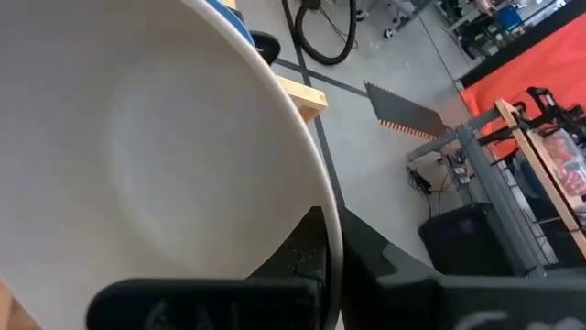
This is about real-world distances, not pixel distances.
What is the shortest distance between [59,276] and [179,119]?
0.091 meters

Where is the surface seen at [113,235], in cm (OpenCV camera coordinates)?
(-9.0, 3.4, 14.6)

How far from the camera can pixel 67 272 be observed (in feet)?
0.445

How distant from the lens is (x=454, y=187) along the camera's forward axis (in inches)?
96.02

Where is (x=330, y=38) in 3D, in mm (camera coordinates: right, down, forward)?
(328, -1163, 2655)

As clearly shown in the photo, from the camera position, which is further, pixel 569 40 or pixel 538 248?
pixel 569 40

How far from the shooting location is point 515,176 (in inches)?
108.60

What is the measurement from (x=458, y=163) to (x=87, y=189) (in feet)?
9.033

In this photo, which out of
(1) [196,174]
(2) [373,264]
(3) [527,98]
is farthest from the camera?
(3) [527,98]

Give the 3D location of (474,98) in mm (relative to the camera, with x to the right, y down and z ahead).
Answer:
(2645, -1008, 4306)

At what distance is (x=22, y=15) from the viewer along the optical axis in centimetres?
10.3

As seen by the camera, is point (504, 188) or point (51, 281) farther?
point (504, 188)

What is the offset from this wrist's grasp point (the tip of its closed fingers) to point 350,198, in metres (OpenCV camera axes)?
(0.340, 0.177, 1.755)

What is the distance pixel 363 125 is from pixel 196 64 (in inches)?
92.03

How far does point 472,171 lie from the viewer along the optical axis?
2380mm

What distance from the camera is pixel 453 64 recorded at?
4846mm

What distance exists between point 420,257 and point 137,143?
2229mm

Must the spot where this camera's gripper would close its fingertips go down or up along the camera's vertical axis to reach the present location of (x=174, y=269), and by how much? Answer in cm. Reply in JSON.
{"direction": "down", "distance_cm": 3.3}

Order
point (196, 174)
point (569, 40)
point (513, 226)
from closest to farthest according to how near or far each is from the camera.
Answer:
point (196, 174) → point (513, 226) → point (569, 40)

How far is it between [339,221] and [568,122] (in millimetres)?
2793

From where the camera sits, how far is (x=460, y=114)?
156.67 inches

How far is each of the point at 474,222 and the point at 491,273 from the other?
320mm

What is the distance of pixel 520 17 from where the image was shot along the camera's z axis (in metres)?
4.231

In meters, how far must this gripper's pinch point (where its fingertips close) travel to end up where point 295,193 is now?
0.019

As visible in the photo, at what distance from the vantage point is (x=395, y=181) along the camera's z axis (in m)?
2.276

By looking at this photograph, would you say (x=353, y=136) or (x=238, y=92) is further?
(x=353, y=136)

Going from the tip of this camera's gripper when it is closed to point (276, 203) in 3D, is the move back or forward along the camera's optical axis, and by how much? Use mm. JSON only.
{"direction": "forward", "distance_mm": 22}
